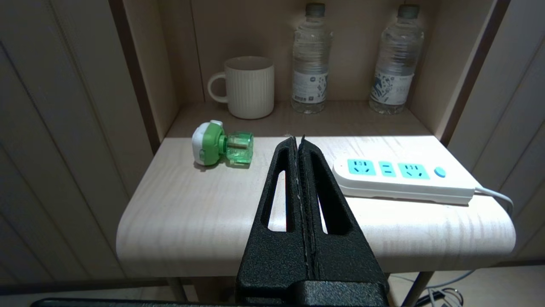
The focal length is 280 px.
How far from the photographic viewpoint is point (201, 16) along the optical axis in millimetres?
461

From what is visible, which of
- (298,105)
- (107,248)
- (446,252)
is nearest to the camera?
(446,252)

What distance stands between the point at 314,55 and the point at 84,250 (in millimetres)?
917

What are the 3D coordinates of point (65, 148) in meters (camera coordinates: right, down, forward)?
(-0.458, -0.019, 0.603)

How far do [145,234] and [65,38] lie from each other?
1.164ft

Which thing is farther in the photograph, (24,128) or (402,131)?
(24,128)

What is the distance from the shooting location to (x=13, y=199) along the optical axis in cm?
69.5

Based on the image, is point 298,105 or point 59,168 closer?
point 298,105

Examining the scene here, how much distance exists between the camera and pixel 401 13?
0.44m

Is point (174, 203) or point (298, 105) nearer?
point (174, 203)

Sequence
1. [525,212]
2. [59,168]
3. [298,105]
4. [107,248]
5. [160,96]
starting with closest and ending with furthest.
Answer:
1. [160,96]
2. [298,105]
3. [59,168]
4. [107,248]
5. [525,212]

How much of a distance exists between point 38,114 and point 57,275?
734 millimetres

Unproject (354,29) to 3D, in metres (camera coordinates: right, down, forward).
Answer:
(0.147, -0.230, 0.495)

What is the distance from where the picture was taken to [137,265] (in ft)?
1.06

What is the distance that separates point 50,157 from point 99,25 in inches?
15.08

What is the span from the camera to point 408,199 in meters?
0.35

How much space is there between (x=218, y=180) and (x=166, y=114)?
0.562ft

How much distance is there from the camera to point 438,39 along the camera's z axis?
44.2 centimetres

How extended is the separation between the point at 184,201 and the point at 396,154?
0.32m

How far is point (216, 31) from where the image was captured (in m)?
0.48

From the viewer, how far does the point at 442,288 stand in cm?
113.3

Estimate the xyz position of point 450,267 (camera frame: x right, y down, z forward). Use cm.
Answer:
(21.8, 13.6, 33.7)

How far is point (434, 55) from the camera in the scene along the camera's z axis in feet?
1.48
